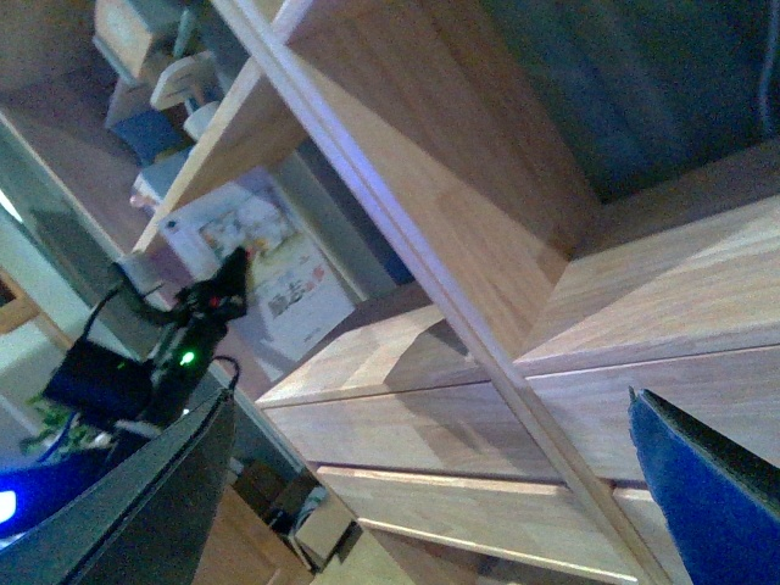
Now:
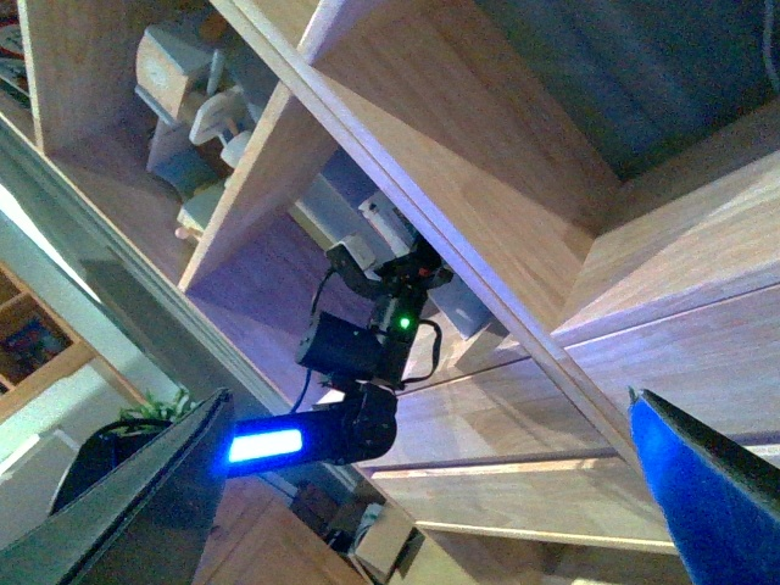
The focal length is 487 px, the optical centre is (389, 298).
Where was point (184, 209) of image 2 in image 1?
[142, 175]
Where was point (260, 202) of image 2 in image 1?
[223, 180]
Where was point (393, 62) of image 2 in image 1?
[378, 51]
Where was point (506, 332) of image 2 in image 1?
[467, 352]
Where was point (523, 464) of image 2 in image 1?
[470, 481]
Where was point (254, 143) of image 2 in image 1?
[218, 119]
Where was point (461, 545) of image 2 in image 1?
[400, 545]
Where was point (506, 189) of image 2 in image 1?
[484, 202]
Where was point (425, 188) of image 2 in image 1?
[399, 195]
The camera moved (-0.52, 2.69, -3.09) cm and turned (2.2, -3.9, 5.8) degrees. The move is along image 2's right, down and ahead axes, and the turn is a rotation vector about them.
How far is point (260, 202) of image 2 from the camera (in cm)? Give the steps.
Match in image 1: (223, 180)
Lens distortion: small
With the camera's turn undone = (223, 180) rotated by (-2.2, 3.9, -5.8) degrees = (251, 217)
Shift in y = 217 - 202 = 15 px
Pixels from centre = 217 - 298 = -81 px
Depth = (focal length × move down - pixels from centre × move ahead) / shift = (487 × 2.69 - (-81) × (-3.09)) / 15 = (1310.03 - 250.29) / 15 = 1059.74 / 15 = 70.6 cm
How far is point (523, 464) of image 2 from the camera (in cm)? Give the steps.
Match in image 1: (470, 481)
Lens distortion: small
With the camera's turn undone = (470, 481) rotated by (-2.2, 3.9, -5.8) degrees = (526, 494)
Shift in y = 494 - 464 = 30 px
Pixels from centre = 494 - 298 = 196 px
Depth = (focal length × move down - pixels from centre × move ahead) / shift = (487 × 2.69 - 196 × (-3.09)) / 30 = (1310.03 - (-605.64)) / 30 = 1915.67 / 30 = 63.9 cm
